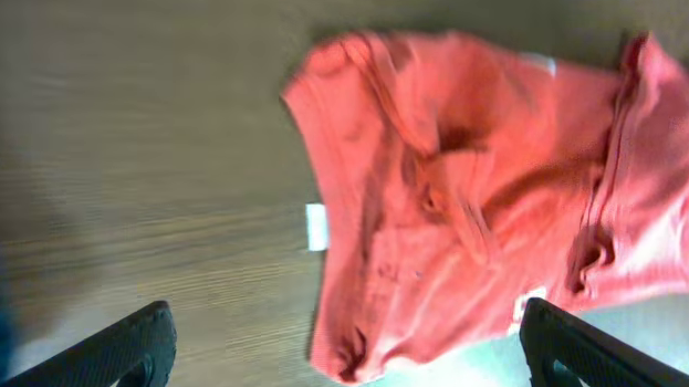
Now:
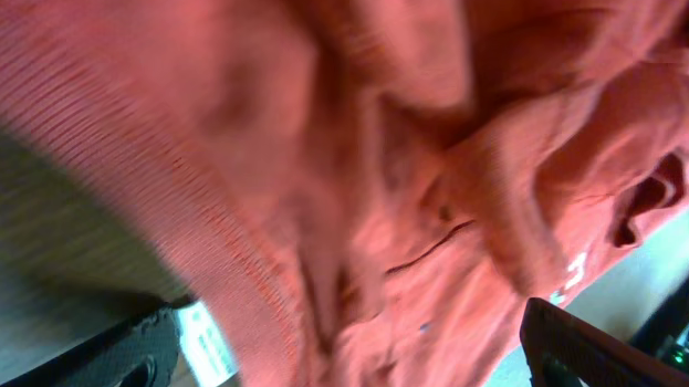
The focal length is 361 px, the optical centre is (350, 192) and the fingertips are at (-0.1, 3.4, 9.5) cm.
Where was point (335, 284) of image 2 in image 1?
[375, 219]
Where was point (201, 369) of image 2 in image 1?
[313, 237]
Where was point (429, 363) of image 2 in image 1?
[418, 299]
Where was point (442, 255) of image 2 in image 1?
[430, 232]
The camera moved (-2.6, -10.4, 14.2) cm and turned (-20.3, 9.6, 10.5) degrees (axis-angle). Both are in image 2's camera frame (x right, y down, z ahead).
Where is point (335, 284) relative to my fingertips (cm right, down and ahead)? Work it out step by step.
Same point in image 1: (375, 219)
Lens distortion: small
Without the rotation = (375, 219) rotated by (20.3, -9.6, -10.5) degrees = (306, 89)
Disparity in y = 89 - 284 = -195 px
Pixels from centre = 89 - 192 = -103 px
Depth = (focal length * move down - pixels from centre * move ahead) / disparity = (361 * (-10.4) - (-103) * 14.2) / (-195) = (-3754.4 - (-1462.6)) / (-195) = -2291.8 / (-195) = 11.8 cm
Right of the camera = (x - centre x) * depth / focal length = (335 - 350) * 11.8 / 361 = -0.5 cm
Down from the camera = (y - centre y) * depth / focal length = (284 - 192) * 11.8 / 361 = 3.0 cm
Offset = (right, down, depth) - fingertips = (-0.5, 3.0, 11.8) - (-0.1, 3.4, 9.5) = (-0.4, -0.4, 2.3) cm
Between the fingers? no
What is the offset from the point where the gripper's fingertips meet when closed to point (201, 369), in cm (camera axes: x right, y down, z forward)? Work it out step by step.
Same point in image 1: (313, 237)
Lens distortion: small
Without the rotation = (313, 237) rotated by (20.3, -9.6, -10.5) degrees = (246, 119)
Disparity in y = 119 - 369 = -250 px
Pixels from centre = 119 - 192 = -73 px
Depth = (focal length * move down - pixels from centre * move ahead) / disparity = (361 * (-10.4) - (-73) * 14.2) / (-250) = (-3754.4 - (-1036.6)) / (-250) = -2717.8 / (-250) = 10.9 cm
Right of the camera = (x - centre x) * depth / focal length = (201 - 350) * 10.9 / 361 = -4.5 cm
Down from the camera = (y - centre y) * depth / focal length = (369 - 192) * 10.9 / 361 = 5.3 cm
Offset = (right, down, depth) - fingertips = (-4.5, 5.3, 10.9) - (-0.1, 3.4, 9.5) = (-4.4, 1.9, 1.4) cm
Between the fingers? no
